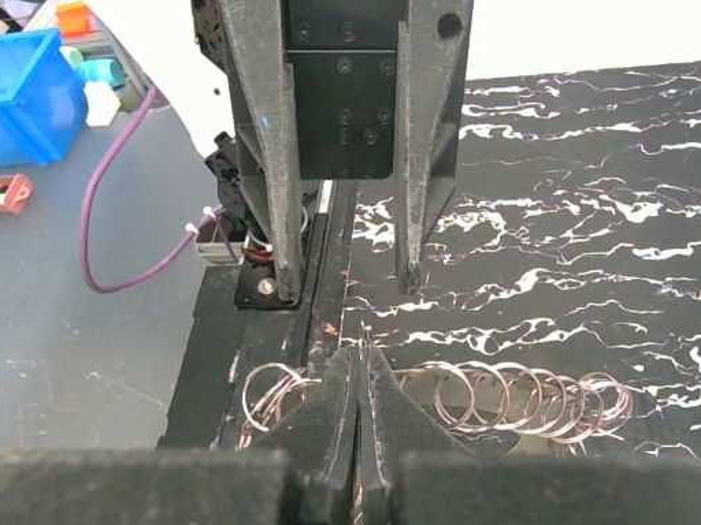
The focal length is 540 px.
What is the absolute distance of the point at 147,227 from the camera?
0.646 m

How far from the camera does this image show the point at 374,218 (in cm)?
58.7

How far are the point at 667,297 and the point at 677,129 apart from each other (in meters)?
0.226

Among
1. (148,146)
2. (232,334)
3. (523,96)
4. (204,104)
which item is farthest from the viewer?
(148,146)

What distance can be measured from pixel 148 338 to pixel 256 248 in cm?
14.4

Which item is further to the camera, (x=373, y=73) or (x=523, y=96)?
(x=523, y=96)

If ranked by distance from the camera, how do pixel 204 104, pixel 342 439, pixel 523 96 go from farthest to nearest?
1. pixel 523 96
2. pixel 204 104
3. pixel 342 439

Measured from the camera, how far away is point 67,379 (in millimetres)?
535

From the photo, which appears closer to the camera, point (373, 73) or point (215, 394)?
point (373, 73)

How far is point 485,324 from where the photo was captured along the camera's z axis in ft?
1.586

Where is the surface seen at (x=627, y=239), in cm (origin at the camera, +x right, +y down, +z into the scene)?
(26.7, -2.2, 50.8)

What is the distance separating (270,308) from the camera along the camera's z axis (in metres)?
0.540

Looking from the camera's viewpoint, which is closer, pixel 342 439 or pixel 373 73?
pixel 342 439

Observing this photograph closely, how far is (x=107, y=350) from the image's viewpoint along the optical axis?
546mm

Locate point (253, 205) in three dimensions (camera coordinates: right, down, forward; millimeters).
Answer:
(-36, -21, 202)

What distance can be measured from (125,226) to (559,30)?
0.585m

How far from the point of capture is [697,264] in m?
0.479

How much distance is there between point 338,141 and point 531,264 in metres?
0.357

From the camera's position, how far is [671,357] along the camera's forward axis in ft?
1.418

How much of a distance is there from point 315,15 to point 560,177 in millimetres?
456

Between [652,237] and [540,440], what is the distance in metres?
0.236

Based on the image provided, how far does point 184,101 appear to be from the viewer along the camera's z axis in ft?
1.488

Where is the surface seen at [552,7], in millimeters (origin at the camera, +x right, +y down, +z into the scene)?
(244, -308, 652)
